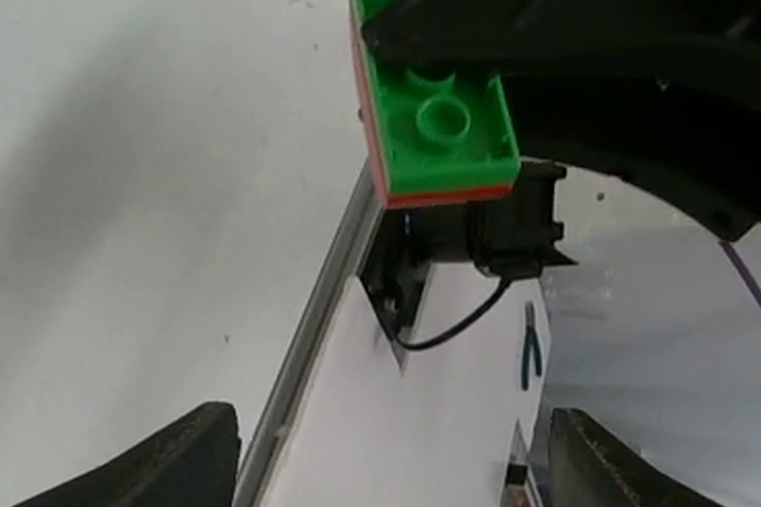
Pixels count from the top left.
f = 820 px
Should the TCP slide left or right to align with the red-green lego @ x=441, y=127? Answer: Right
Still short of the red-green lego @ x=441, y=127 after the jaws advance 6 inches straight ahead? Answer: No
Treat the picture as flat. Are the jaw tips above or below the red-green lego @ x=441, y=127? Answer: Below
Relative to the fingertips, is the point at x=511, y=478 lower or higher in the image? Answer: Lower
